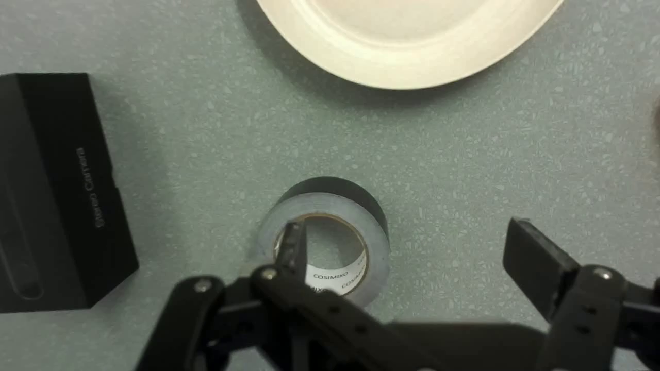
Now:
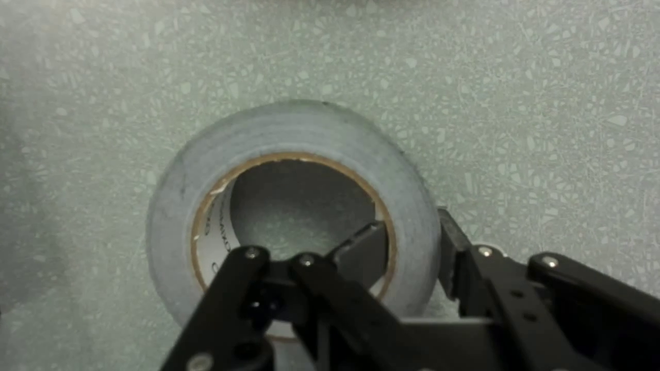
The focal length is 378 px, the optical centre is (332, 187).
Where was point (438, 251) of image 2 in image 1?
moved
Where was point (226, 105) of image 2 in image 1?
[290, 160]
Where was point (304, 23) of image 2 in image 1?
[338, 122]
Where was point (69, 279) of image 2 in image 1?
[186, 248]
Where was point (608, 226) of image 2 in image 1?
[493, 241]
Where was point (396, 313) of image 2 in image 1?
on the gripper
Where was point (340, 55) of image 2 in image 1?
[356, 140]
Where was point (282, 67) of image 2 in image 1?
[324, 143]
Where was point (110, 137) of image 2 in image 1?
[221, 171]
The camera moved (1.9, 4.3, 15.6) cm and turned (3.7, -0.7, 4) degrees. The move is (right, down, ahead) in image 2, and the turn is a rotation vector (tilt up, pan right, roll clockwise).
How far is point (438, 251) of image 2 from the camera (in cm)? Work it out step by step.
Same point in image 1: it moved, so can't triangulate
Depth by eye ≈ 15.3 cm
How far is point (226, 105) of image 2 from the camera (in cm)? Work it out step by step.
Same point in image 1: (290, 160)
Lens distortion: small
Without the rotation = (290, 160) rotated by (-3.7, 0.7, -4) degrees = (294, 187)
Parallax in y = 187 - 105 = 82 px
Pixels from centre = 187 - 187 = 0 px
Depth = (focal length · move down - pixels from centre · move ahead) / parallax = (378 · 4.3 - 0 · 15.6) / 82 = (1625.4 - 0) / 82 = 1625.4 / 82 = 19.8 cm
